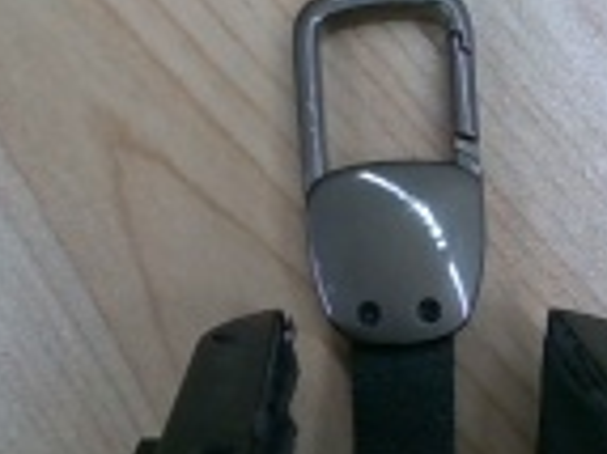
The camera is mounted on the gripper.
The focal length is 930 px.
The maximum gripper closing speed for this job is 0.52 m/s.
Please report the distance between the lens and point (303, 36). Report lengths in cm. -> 11.4 cm
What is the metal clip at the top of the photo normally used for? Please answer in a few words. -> Attaching keys or other items
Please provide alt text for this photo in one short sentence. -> A shiny grey metal clip with a dark strap lies on a wood-grain surface between two black gripper fingers.
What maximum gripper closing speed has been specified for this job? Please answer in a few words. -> 0.52 m/s
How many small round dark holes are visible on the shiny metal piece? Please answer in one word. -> Two
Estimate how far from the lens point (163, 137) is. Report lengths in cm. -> 11.9 cm
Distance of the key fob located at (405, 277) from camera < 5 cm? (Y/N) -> N
